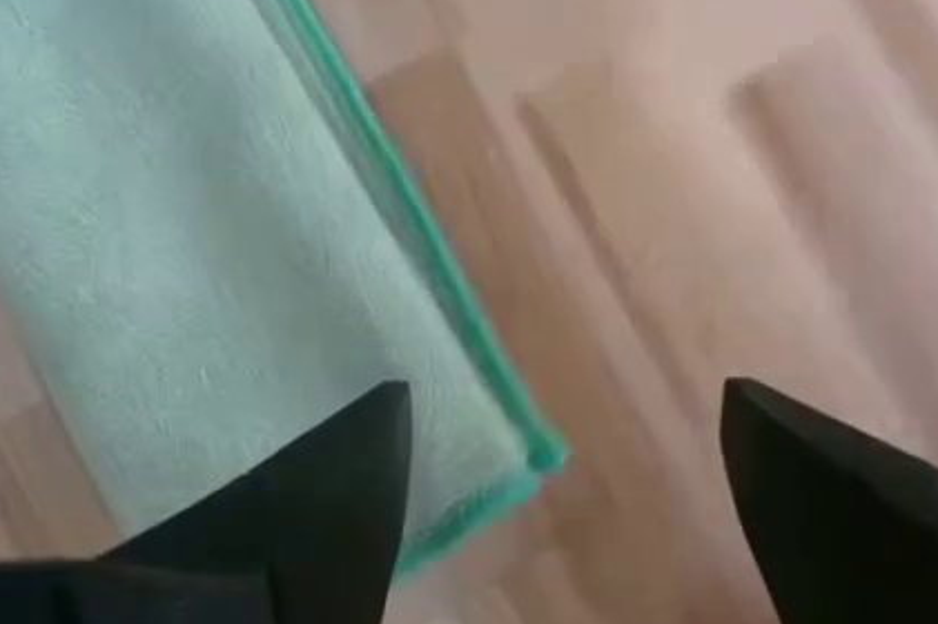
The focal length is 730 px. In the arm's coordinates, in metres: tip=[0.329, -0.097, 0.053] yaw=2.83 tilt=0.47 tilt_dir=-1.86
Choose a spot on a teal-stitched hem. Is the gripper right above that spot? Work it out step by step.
Teal-stitched hem: at (495, 500)
Going straight down, the gripper lands at: (555, 397)
Error right in the picture ≈ -0.014 m
Error up in the picture ≈ -0.025 m
Picture right, in the arm's axes = (cos(yaw), sin(yaw)) = (cos(2.83), sin(2.83)) = (-0.952, 0.307)
Picture up, in the arm's axes = (-sin(yaw), cos(yaw)) = (-0.307, -0.952)
Move = error right × picture right + error up × picture up = -0.014 × (-0.952, 0.307) + (-0.025) × (-0.307, -0.952) = (0.021, 0.020) m
New position = tip + move = (0.329, -0.097) + (0.021, 0.020) = (0.350, -0.077) m
Length of the move = √(0.021² + 0.020²) = 0.029 m
Lined up (within 0.02 m)? 0.029 ≥ 0.02, so no
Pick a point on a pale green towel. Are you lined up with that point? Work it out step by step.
Pale green towel: at (108, 70)
Going straight down, the gripper lands at: (555, 397)
Error right in the picture ≈ -0.111 m
Error up in the picture ≈ 0.080 m
Picture right, in the arm's axes = (cos(yaw), sin(yaw)) = (cos(2.83), sin(2.83)) = (-0.952, 0.307)
Picture up, in the arm's axes = (-sin(yaw), cos(yaw)) = (-0.307, -0.952)
Move = error right × picture right + error up × picture up = -0.111 × (-0.952, 0.307) + 0.080 × (-0.307, -0.952) = (0.081, -0.110) m
New position = tip + move = (0.329, -0.097) + (0.081, -0.110) = (0.410, -0.207) m
Length of the move = √(0.081² + (-0.110)²) = 0.137 m
Lined up (within 0.02 m)? 0.137 ≥ 0.02, so no
